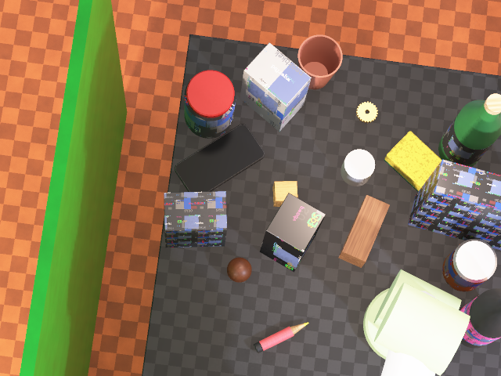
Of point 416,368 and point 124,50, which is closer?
point 416,368

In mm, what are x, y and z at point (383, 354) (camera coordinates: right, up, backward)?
(224, -281, -2416)

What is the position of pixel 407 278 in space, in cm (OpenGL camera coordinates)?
(24.7, -14.2, -225.3)

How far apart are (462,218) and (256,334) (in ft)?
1.322

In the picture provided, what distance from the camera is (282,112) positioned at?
240.9cm

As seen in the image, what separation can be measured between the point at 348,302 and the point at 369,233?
13.0cm

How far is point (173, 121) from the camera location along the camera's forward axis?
3164mm

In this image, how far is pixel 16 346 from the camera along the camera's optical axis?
3.042 meters

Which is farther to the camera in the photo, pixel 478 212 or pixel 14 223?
pixel 14 223

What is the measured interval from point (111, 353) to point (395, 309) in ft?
3.761

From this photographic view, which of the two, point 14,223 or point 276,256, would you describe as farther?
point 14,223

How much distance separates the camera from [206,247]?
2.474 metres

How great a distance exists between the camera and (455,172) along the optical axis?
2.242m

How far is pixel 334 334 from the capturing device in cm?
245.2

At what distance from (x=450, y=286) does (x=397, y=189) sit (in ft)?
0.631

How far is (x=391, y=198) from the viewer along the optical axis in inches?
98.74

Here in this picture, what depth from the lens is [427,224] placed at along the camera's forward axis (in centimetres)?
245.7

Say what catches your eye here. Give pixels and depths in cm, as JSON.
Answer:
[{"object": "box", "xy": [195, 218], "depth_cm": 232.8}, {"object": "ball", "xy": [239, 269], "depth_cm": 242.5}]
